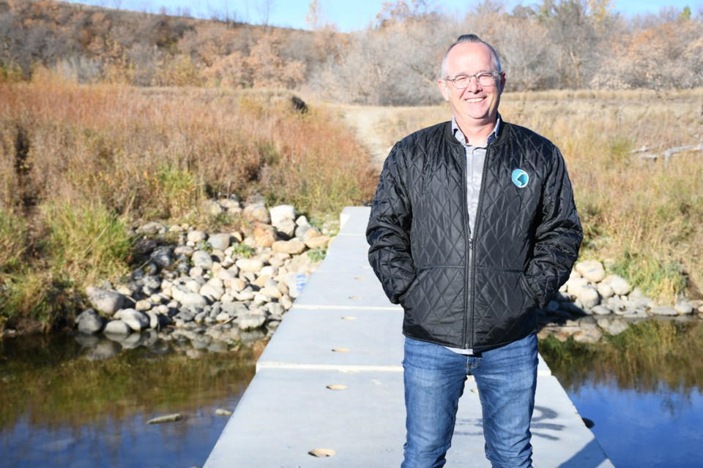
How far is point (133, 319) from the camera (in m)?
6.941
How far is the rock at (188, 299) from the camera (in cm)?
744.9
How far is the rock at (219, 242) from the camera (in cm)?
844.5
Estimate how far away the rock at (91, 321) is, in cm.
677.7
